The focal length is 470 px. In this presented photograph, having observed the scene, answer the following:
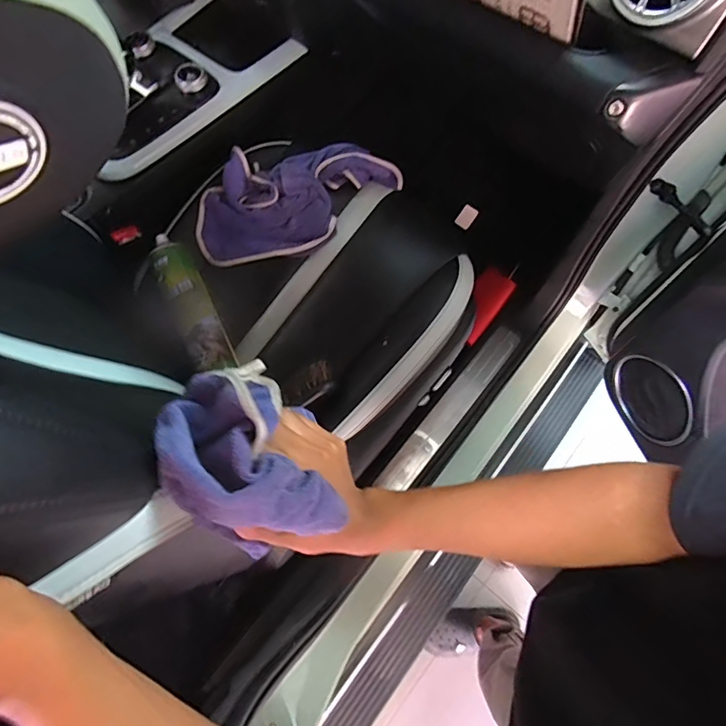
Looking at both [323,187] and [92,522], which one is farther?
[323,187]

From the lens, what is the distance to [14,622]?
17.7 cm

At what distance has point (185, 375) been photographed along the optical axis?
76.1 cm

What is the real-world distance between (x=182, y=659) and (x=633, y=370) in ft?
2.849

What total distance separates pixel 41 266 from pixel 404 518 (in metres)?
0.530

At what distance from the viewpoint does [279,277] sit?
31.14 inches

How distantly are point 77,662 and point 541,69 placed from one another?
0.680 meters

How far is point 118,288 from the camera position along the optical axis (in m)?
0.704

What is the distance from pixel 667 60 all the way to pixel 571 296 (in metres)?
0.475

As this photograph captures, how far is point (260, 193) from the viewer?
2.483ft

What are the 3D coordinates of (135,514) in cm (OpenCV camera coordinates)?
(-13.5, 8.9, 27.7)

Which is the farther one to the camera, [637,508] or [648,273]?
[648,273]

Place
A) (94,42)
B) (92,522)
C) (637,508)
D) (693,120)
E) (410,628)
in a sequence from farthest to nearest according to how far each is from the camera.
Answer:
(410,628) > (693,120) > (637,508) > (92,522) > (94,42)

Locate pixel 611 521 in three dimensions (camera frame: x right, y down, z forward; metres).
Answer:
(0.178, 0.113, 0.333)

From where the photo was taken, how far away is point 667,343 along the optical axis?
2.414 ft

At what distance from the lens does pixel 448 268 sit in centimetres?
74.4

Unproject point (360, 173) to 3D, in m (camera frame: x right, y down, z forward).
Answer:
(-0.004, -0.307, 0.754)

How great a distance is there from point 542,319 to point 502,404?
19.9 cm

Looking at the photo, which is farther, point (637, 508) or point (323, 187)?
point (323, 187)

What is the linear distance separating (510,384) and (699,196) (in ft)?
1.530

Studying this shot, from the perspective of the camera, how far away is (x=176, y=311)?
69.4cm

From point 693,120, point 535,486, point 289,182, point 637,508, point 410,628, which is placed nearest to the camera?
point 637,508

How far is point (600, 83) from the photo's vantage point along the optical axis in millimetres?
485
